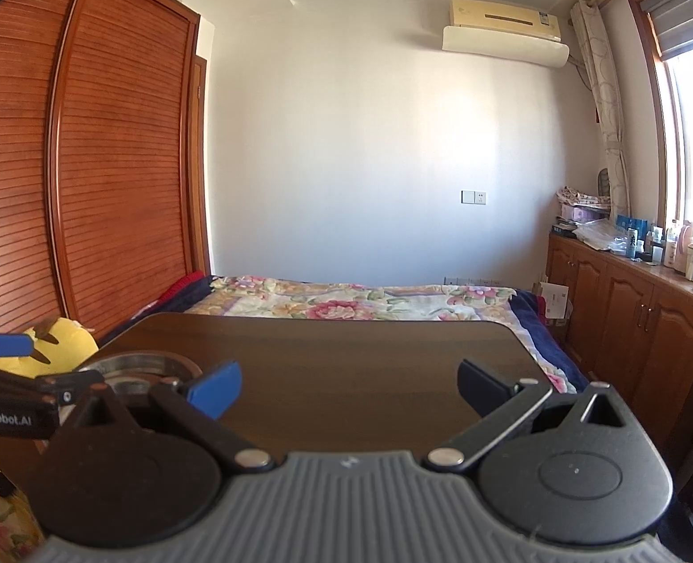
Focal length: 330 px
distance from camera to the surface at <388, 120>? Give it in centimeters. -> 202.7 centimeters
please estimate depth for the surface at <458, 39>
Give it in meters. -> 1.623 meters
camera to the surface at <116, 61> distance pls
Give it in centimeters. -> 75.1 centimeters
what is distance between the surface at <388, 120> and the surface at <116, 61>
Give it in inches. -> 67.6 inches
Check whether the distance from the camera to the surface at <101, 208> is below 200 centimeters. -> yep
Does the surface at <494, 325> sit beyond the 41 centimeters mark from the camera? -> yep
